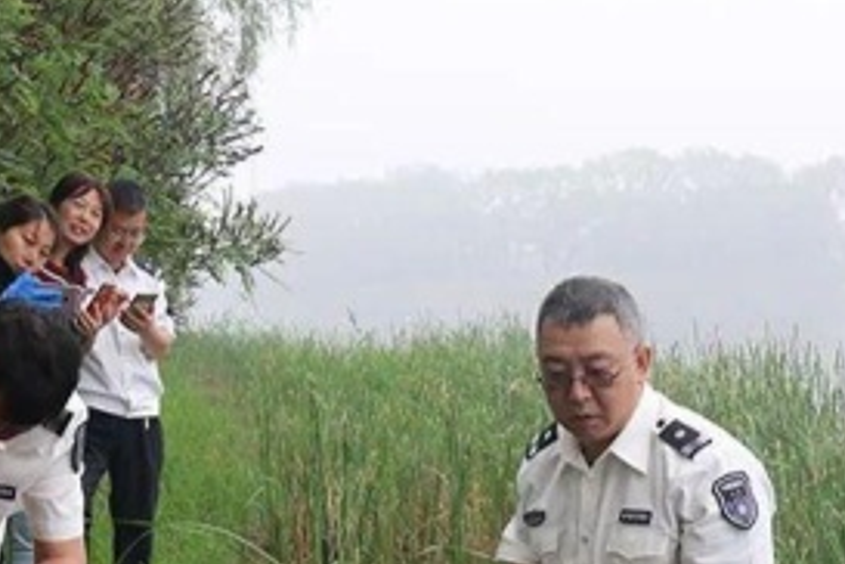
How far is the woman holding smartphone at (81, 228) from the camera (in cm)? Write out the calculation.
Edges: (77, 171), (77, 285)
True span across the view ≈ 31.4 cm
Span in pixels = 285 - 171 = 114 px
Focal length ≈ 2430 px
Depth = focal length × true span / span in pixels = 2430 × 31.4 / 114 = 669.3 cm
